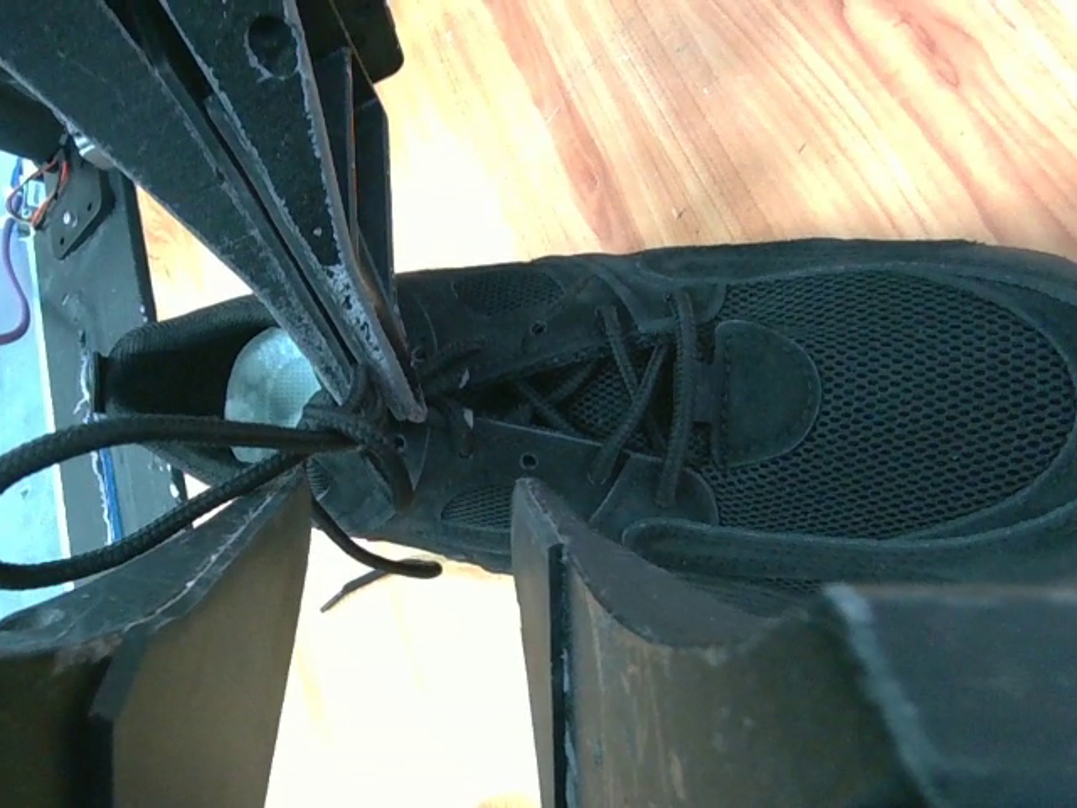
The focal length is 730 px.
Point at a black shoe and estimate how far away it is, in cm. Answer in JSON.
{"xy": [818, 411], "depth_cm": 14.1}
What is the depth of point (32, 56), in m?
0.105
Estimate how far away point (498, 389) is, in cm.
17.2
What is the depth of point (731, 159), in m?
0.228
